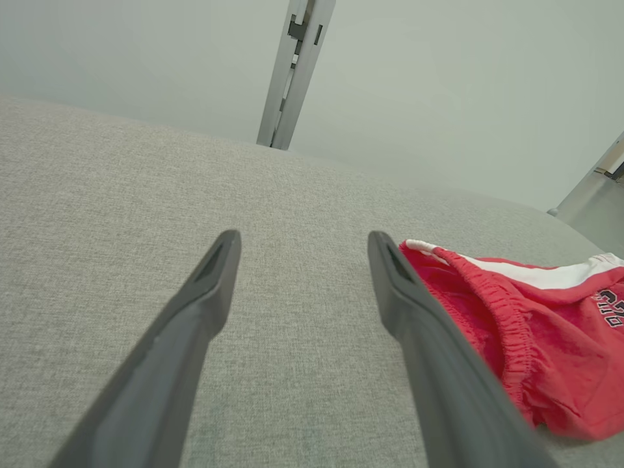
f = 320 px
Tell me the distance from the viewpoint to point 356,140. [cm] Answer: Close to 75.3 cm.
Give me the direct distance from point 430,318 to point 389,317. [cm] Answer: Close to 1.3 cm.
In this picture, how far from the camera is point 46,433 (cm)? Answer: Point 46,433 sits about 12.4 cm away.
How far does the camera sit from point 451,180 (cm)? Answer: 88.7 cm from the camera.
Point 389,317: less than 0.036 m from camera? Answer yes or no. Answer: No
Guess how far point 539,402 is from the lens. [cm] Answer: 20.1 cm.
